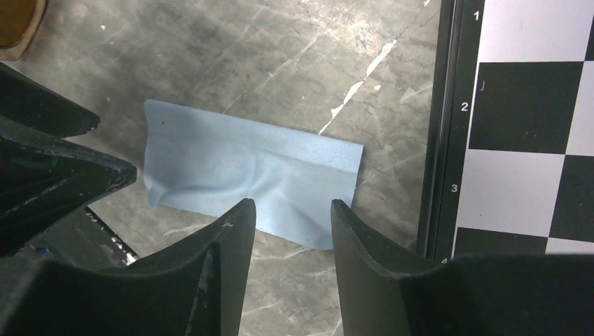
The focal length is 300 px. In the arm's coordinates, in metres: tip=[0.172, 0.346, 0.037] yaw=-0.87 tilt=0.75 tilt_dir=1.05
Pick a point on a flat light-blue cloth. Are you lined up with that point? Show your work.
Flat light-blue cloth: at (245, 164)
Where the gripper would land, going straight down: (306, 191)
Offset right in the picture ≈ -0.038 m
Offset up in the picture ≈ 0.014 m
Picture right, in the arm's axes = (cos(yaw), sin(yaw)) = (cos(-0.87), sin(-0.87)) = (0.645, -0.764)
Picture up, in the arm's axes = (-sin(yaw), cos(yaw)) = (0.764, 0.645)
Move = offset right × picture right + offset up × picture up = -0.038 × (0.645, -0.764) + 0.014 × (0.764, 0.645) = (-0.014, 0.038) m
New position = tip + move = (0.172, 0.346) + (-0.014, 0.038) = (0.158, 0.384) m
Distance to move = √((-0.014)² + 0.038²) = 0.040 m
Lined up (within 0.02 m)? 0.040 ≥ 0.02, so no
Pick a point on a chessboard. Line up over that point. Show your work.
Chessboard: at (533, 126)
Where the gripper would land, going straight down: (306, 191)
Offset right in the picture ≈ 0.100 m
Offset up in the picture ≈ 0.040 m
Picture right, in the arm's axes = (cos(yaw), sin(yaw)) = (cos(-0.87), sin(-0.87)) = (0.645, -0.764)
Picture up, in the arm's axes = (-sin(yaw), cos(yaw)) = (0.764, 0.645)
Move = offset right × picture right + offset up × picture up = 0.100 × (0.645, -0.764) + 0.040 × (0.764, 0.645) = (0.095, -0.051) m
New position = tip + move = (0.172, 0.346) + (0.095, -0.051) = (0.267, 0.295) m
Distance to move = √(0.095² + (-0.051)²) = 0.108 m
Already lined up (within 0.02 m)? 0.108 ≥ 0.02, so no
